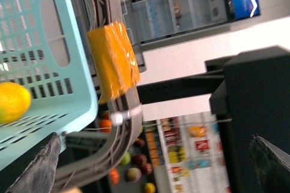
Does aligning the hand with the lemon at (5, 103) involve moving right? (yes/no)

No

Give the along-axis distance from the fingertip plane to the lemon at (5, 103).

19 centimetres

